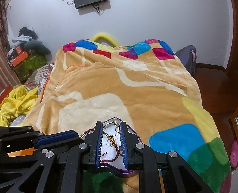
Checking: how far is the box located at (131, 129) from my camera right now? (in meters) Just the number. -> 0.17
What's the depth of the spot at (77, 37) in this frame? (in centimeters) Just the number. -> 127
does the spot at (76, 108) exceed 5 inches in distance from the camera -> yes
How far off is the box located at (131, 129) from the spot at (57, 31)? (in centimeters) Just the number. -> 168
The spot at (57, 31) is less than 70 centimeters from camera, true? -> no
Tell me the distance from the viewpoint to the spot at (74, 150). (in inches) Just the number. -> 3
